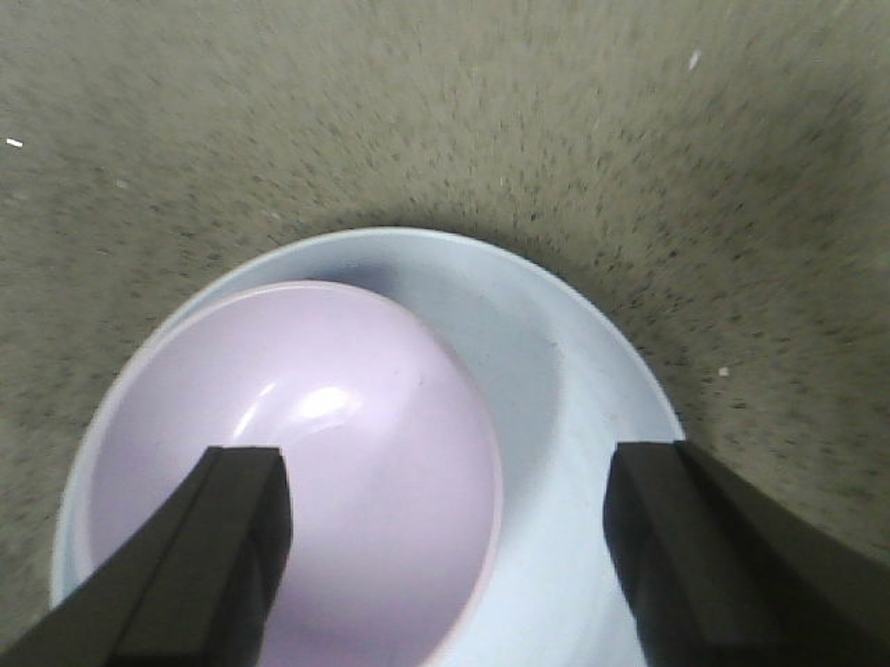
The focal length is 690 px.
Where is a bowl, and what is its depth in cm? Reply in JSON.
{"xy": [323, 371], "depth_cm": 25.2}
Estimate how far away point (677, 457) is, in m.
0.104
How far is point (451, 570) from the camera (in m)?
0.224
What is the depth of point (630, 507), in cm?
9.9
